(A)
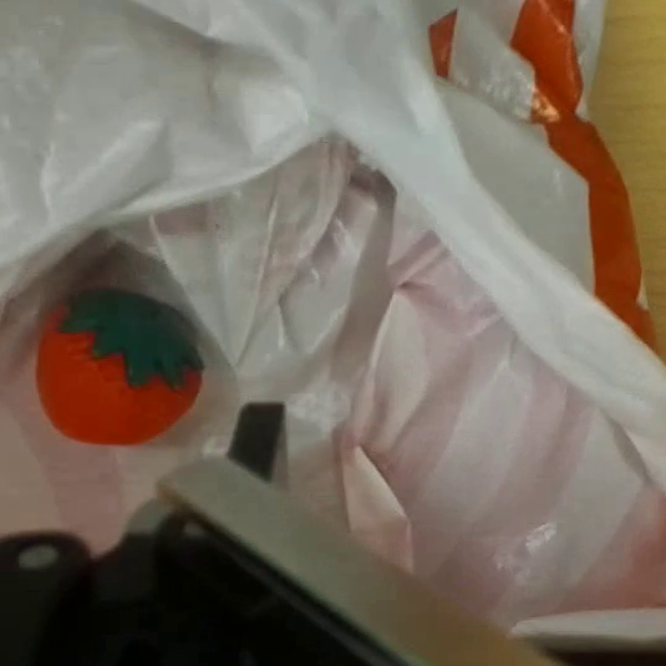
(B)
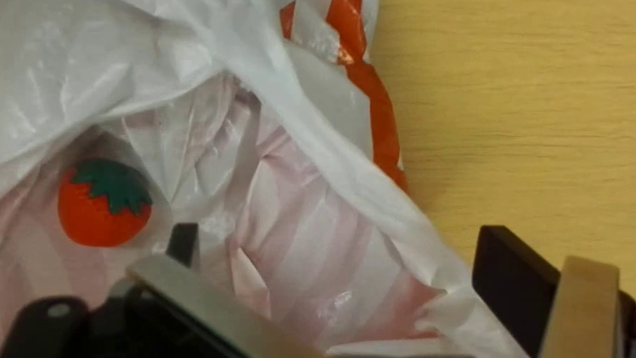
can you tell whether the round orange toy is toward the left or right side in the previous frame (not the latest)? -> Left.
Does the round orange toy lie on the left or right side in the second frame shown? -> Left.
